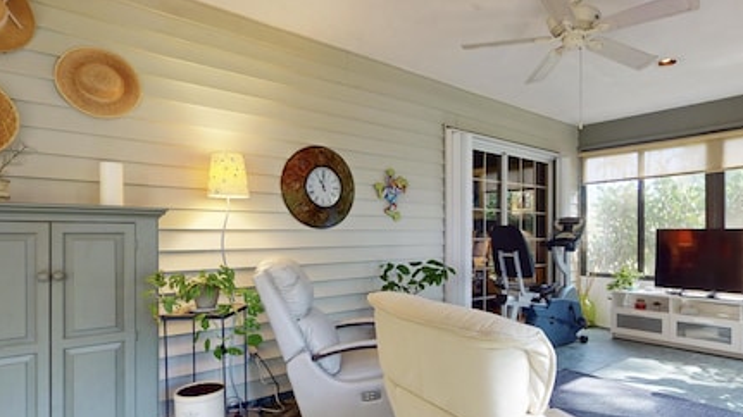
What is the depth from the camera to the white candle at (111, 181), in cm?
243.2
